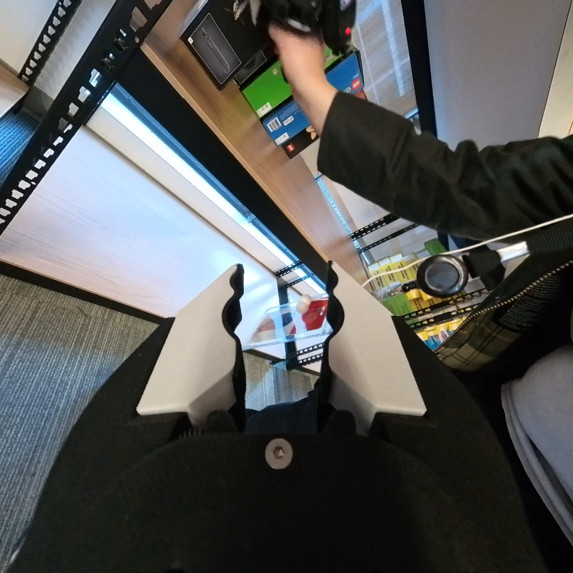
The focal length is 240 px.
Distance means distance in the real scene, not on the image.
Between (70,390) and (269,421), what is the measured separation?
59.3cm

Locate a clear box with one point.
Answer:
[288, 325]

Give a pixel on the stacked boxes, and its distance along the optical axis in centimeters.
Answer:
(270,89), 59.4 centimeters

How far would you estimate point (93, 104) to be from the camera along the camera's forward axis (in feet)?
1.08

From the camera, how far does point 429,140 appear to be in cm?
30.1

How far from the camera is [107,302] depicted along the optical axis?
2.348 ft

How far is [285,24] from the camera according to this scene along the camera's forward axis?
32.1 cm

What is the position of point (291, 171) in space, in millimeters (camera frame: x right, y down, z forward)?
(14, -347, 726)

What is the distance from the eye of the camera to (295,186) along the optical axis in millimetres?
701

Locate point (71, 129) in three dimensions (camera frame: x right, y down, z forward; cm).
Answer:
(-31.5, -23.1, 35.2)

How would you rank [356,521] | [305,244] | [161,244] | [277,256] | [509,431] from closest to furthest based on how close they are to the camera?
[356,521], [509,431], [305,244], [161,244], [277,256]

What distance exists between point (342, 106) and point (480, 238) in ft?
0.81

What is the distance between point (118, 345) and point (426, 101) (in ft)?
4.53

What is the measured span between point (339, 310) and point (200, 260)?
1.08 m

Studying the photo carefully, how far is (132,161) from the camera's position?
38.66 inches

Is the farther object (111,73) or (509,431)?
(111,73)

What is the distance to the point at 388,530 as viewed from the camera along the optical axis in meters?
0.04

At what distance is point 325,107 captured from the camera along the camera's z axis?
31.7 centimetres

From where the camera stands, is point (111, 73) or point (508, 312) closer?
point (508, 312)
